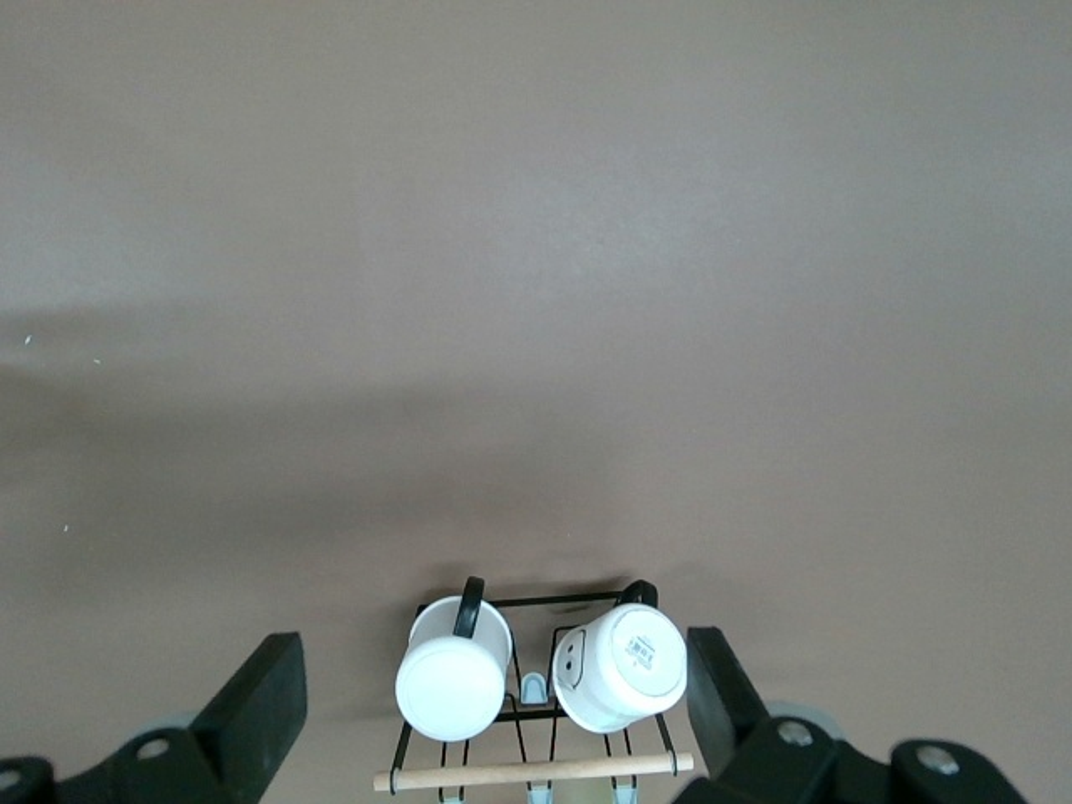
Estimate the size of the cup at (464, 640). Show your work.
Real span ≈ 12.9 cm
Endpoints: (434, 739), (482, 582)
Span in the image = √((482 − 434)² + (739 − 582)²) = 164 px
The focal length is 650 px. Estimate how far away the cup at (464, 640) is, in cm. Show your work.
Distance = focal length × real span / span in the image = 650 × 12.9 / 164 = 51.1 cm
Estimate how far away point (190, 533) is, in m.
0.64
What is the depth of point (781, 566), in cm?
66.0
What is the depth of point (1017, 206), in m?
0.60
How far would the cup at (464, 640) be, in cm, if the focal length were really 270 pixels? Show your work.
Distance = focal length × real span / span in the image = 270 × 12.9 / 164 = 21.2 cm
